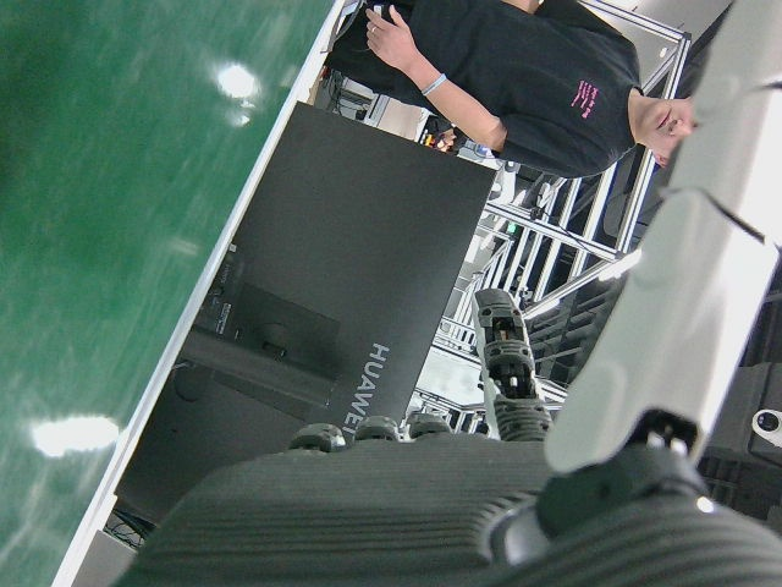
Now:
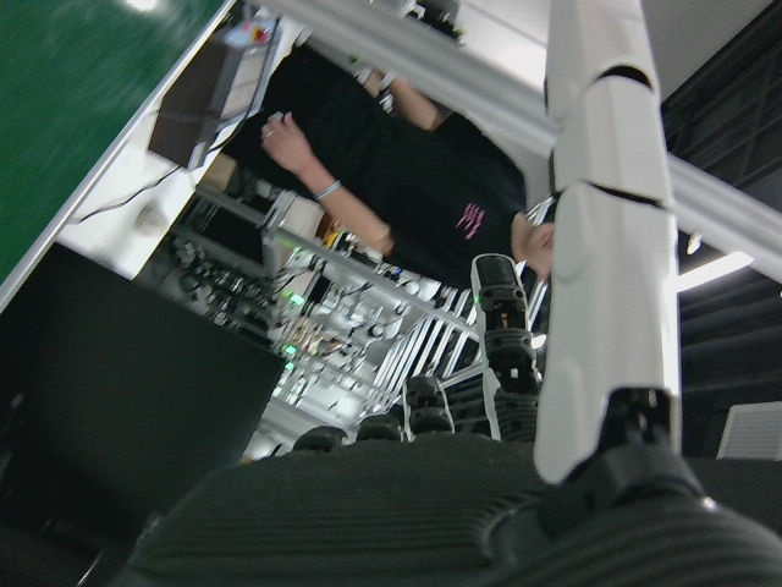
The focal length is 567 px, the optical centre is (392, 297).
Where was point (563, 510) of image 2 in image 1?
on the gripper
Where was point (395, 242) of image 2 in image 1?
[507, 131]
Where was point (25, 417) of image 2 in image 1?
[245, 260]
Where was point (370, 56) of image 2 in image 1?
out of view
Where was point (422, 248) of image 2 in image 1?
[536, 134]
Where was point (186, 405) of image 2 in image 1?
[401, 227]
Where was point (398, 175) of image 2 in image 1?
[506, 60]
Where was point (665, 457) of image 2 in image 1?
on the gripper
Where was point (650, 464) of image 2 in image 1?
on the gripper
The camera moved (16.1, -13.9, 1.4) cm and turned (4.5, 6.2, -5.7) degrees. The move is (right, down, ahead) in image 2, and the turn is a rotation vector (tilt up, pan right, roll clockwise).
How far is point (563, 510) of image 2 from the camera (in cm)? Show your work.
Match in image 1: it moves with the camera, so can't triangulate
Depth ≈ 7.2 cm
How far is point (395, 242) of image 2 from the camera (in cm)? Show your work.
Match in image 1: (507, 131)
Lens distortion: small
With the camera's turn undone = (507, 131) rotated by (-4.5, -6.2, 5.7) degrees = (456, 189)
Disparity in x = 456 - 395 = 61 px
Pixels from centre = 456 - 392 = 64 px
Depth = (focal length × move right - pixels from centre × move ahead) / disparity = (567 × 16.1 - 64 × 1.4) / 61 = (9128.7 - 89.6) / 61 = 9039.1 / 61 = 148.2 cm
